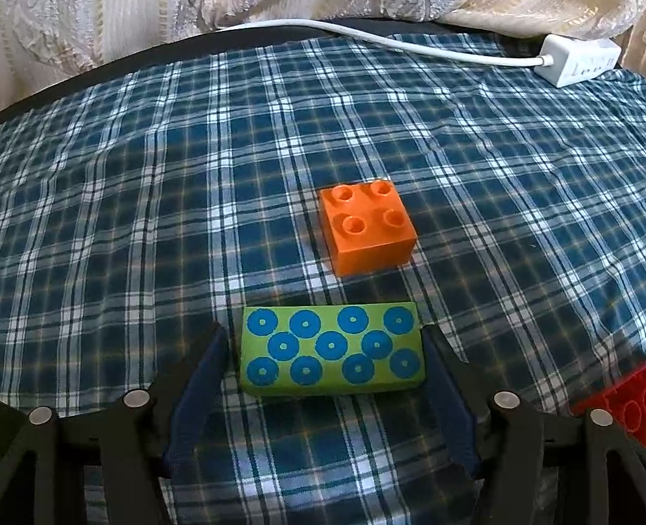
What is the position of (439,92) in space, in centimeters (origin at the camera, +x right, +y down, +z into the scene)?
(8.3, -11.8, 21.7)

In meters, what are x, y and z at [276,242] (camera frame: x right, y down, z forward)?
(-0.020, -0.008, 0.149)

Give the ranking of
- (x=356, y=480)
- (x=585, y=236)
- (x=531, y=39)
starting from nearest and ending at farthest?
(x=356, y=480) < (x=585, y=236) < (x=531, y=39)

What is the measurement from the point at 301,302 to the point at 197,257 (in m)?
0.049

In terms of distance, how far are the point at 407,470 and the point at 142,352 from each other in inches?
4.15

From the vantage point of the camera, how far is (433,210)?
0.526 ft

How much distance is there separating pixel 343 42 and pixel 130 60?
0.193 meters

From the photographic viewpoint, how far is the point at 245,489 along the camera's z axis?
97 millimetres

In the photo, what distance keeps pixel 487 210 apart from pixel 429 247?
0.042 meters

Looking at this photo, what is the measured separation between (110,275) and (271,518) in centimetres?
11.8

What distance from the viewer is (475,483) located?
9.7cm

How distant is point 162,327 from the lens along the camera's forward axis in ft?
0.415

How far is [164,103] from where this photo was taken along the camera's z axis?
20.6cm

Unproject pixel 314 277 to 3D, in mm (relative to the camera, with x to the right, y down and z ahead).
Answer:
(-3, 6, 141)

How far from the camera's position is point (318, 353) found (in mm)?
110

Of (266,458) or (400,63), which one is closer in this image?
(266,458)

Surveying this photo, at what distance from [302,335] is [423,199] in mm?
93

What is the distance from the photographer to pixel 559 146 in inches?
7.63

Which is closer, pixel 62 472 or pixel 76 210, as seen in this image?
pixel 62 472

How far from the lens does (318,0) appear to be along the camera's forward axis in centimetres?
25.1

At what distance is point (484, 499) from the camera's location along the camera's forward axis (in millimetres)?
51

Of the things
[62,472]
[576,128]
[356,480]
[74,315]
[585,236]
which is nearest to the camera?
[62,472]

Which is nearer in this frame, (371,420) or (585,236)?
(371,420)
